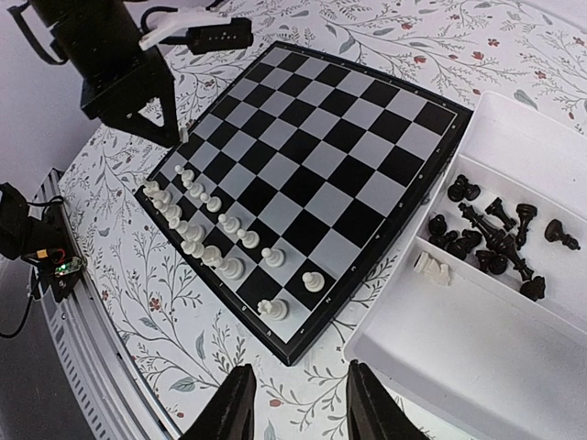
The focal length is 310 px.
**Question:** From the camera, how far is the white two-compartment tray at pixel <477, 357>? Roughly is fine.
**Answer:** 0.19 m

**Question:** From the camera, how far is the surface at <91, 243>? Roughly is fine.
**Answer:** 0.38 m

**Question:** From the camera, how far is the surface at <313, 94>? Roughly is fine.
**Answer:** 0.32 m

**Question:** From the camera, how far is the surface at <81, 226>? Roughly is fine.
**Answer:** 0.41 m

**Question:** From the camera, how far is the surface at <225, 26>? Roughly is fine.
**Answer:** 0.21 m

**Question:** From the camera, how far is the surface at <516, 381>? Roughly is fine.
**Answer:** 0.17 m

